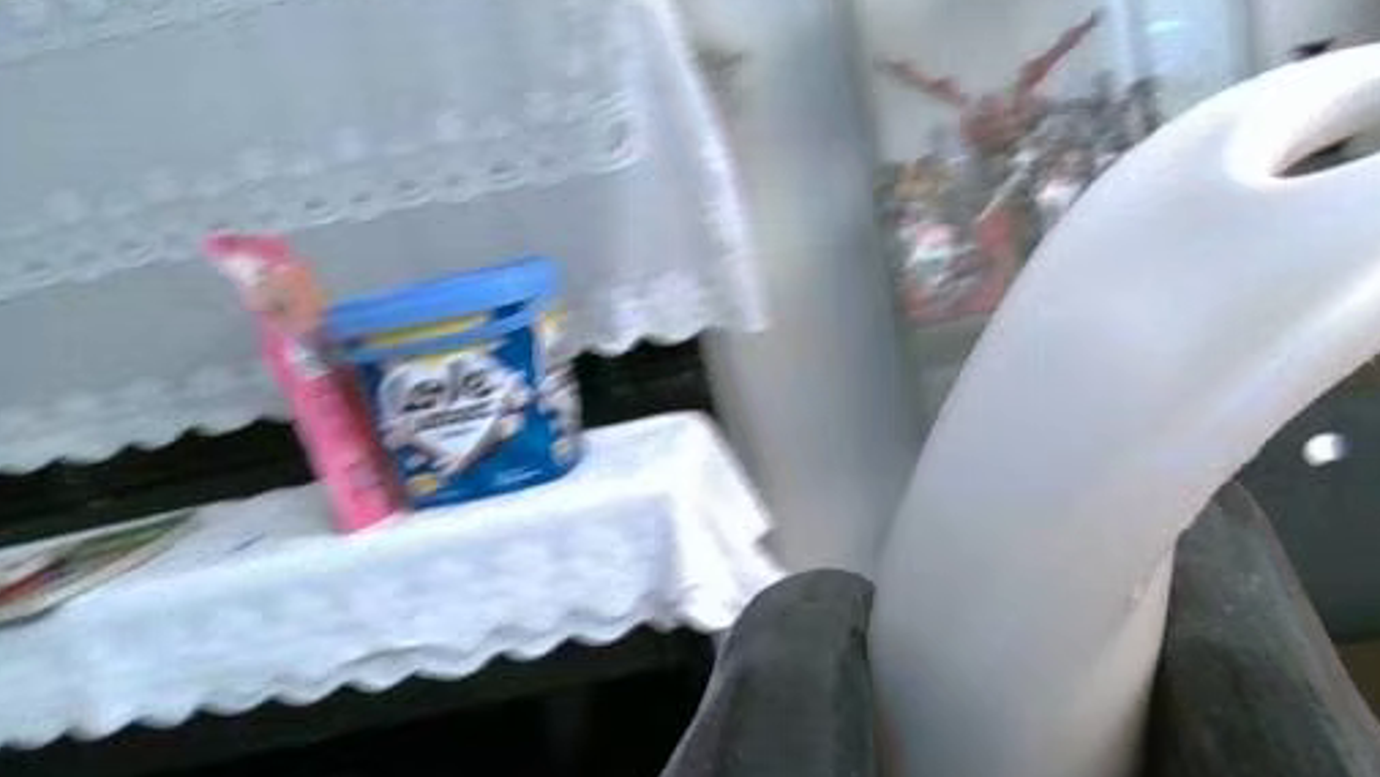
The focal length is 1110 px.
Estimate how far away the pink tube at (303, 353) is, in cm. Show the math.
Actual size ≈ 24.3 cm
Endpoints: (248, 236), (382, 519)
Size in the image = √((382 − 248)² + (519 − 236)²) = 313 px
Distance from the camera = focal length × actual size / size in the image = 1110 × 24.3 / 313 = 86.2 cm
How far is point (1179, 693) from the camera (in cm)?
6.6
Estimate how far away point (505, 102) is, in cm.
101.8
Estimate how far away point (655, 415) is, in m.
1.107
